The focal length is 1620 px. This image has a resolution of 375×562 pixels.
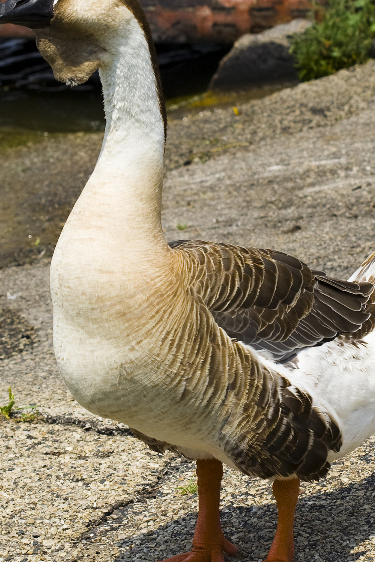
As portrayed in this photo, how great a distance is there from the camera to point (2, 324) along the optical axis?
1240cm

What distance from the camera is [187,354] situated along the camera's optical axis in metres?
6.29

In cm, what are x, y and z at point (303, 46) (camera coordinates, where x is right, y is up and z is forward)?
(142, 288, 1980)

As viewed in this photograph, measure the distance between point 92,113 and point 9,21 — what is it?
1644cm

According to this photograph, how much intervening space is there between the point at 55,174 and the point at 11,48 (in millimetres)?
9927

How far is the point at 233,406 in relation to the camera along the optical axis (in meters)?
6.46

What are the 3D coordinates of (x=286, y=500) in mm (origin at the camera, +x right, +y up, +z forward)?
(435, -966, 7138)

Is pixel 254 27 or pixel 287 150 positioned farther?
pixel 254 27

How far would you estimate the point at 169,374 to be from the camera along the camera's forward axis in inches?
245

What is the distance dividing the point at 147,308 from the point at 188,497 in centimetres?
256

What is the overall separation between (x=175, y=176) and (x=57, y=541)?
8926 mm

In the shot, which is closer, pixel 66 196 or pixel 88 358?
pixel 88 358

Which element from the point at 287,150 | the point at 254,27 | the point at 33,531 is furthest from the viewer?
the point at 254,27

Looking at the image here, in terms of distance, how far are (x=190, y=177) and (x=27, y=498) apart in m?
8.22

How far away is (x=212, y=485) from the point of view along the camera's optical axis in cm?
758

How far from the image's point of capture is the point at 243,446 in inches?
258

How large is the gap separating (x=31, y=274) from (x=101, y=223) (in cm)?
757

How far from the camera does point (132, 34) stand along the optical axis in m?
6.40

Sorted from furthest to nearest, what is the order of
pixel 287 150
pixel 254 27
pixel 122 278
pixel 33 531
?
1. pixel 254 27
2. pixel 287 150
3. pixel 33 531
4. pixel 122 278

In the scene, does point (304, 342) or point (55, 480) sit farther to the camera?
point (55, 480)

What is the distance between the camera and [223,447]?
6.61m

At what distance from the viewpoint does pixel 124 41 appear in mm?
6405

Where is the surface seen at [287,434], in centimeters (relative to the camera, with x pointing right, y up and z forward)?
(41, -63, 661)
